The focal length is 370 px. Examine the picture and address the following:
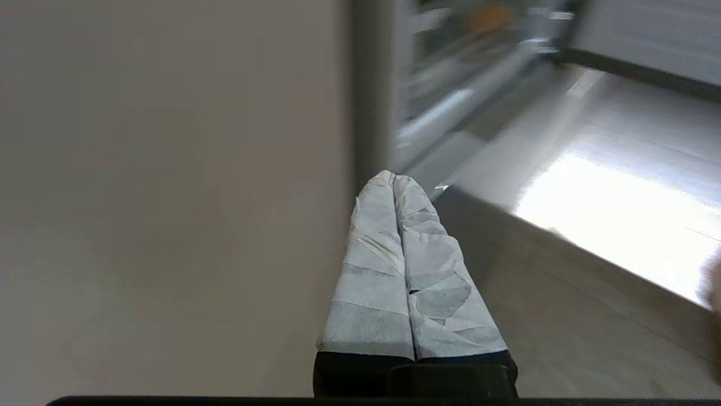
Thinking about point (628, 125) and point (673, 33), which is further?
point (628, 125)

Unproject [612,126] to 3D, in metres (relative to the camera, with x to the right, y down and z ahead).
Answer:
(1.317, -0.428, 1.899)

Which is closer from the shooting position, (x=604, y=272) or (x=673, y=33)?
(x=673, y=33)

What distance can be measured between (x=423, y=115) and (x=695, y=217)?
157.1cm

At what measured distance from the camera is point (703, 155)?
1.731 meters

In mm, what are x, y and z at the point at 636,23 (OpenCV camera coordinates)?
(475, -317, 624)

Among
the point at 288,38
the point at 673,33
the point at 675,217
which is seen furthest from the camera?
the point at 675,217

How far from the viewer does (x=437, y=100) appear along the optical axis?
525mm

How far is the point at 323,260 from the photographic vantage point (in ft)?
1.704

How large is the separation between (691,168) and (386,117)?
194.1 cm

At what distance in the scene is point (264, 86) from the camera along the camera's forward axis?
13.05 inches

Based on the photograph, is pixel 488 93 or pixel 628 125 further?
pixel 628 125

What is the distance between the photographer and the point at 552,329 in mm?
1115

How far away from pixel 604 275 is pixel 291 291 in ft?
3.957

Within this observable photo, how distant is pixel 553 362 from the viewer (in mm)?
1042

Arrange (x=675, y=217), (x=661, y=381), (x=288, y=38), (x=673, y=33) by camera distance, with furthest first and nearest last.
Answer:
(x=675, y=217), (x=661, y=381), (x=673, y=33), (x=288, y=38)

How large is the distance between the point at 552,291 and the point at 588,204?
514 millimetres

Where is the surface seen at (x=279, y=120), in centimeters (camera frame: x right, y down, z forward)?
(-8.0, -8.7, 36.1)

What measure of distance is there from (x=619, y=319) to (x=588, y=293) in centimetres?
10.9

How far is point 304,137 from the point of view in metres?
0.393

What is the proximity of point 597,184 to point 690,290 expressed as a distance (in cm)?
53.4

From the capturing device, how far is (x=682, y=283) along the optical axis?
48.38 inches

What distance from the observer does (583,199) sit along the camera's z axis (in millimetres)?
1514
